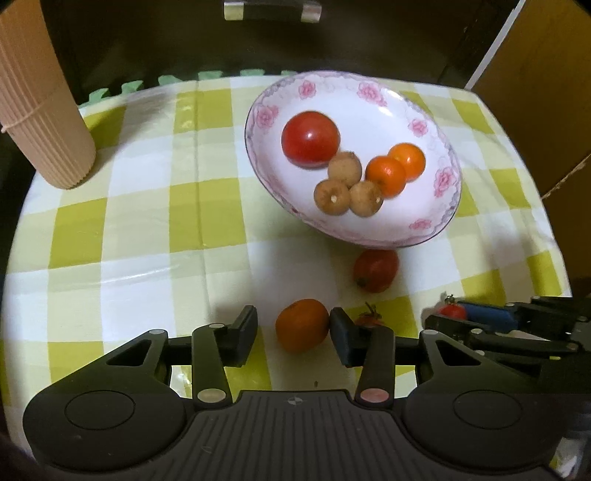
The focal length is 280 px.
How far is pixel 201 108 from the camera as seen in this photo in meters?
0.226

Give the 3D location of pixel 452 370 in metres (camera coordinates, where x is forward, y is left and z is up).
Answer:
(0.065, -0.046, -0.035)

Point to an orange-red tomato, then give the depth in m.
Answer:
[302,325], 0.139 m

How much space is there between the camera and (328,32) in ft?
0.723

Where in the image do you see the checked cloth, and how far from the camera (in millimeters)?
(147, 221), 182 millimeters

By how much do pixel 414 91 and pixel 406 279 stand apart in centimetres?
23.9

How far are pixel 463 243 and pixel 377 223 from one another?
0.093 m

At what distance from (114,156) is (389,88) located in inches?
10.45

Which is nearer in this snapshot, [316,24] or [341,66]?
[316,24]

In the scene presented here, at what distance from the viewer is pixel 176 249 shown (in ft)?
0.586

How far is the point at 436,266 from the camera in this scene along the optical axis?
8.01 inches

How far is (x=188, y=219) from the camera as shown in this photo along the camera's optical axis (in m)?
0.188

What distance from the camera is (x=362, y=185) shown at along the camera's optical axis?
18.4 centimetres

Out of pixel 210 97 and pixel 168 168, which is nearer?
pixel 168 168

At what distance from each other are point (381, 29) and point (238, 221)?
0.255m

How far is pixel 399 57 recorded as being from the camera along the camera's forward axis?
25.0cm

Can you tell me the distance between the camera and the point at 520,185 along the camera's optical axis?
0.828 ft

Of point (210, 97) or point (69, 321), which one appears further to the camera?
point (210, 97)

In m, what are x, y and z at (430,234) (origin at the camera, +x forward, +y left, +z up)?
(0.174, -0.095, 0.011)
